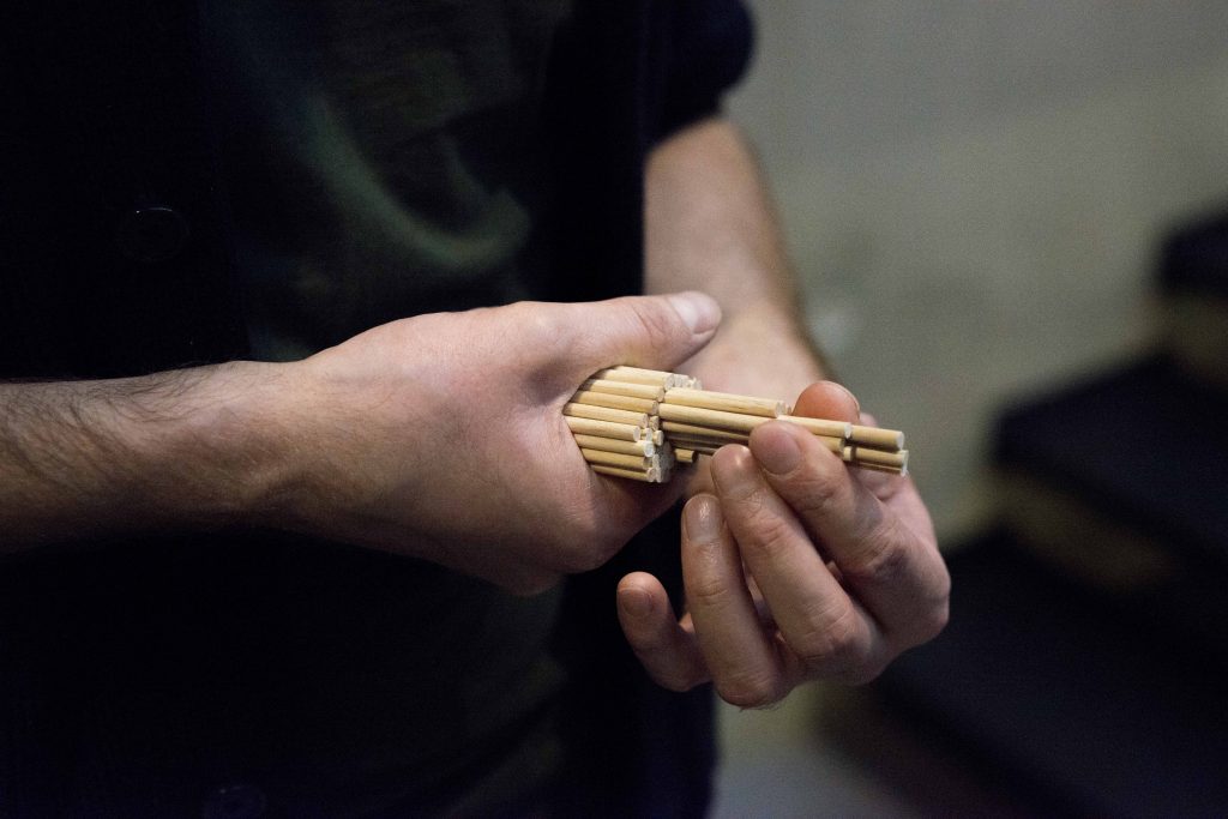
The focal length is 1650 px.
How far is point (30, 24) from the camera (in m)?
0.465
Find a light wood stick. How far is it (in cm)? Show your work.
Position in the image: (724, 402)
Opposite edges: (666, 395), (783, 409)
Span in pixels = √((783 − 666)² + (409 − 395)²) = 118 px
Physical span ≈ 3.7 cm
Depth = focal length × physical span / span in pixels = 1650 × 3.7 / 118 = 51.7 cm
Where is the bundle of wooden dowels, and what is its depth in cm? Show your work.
Position in the image: (696, 426)
Opposite edges: (563, 411), (902, 444)
Span in pixels = √((902 − 563)² + (444 − 411)²) = 341 px
Physical span ≈ 10.6 cm
Depth = focal length × physical span / span in pixels = 1650 × 10.6 / 341 = 51.3 cm
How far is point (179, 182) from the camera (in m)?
0.484
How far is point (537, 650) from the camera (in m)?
0.613
